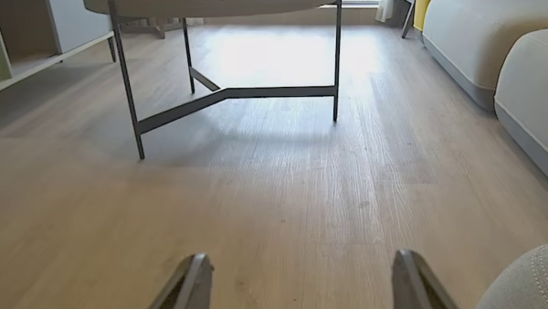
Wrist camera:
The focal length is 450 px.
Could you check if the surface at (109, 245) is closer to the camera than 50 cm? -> no
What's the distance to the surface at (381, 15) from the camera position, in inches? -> 130 in
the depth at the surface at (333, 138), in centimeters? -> 150 cm
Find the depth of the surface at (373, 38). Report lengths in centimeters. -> 284 cm
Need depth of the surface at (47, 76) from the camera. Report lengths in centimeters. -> 233 cm
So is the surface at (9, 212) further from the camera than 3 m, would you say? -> no
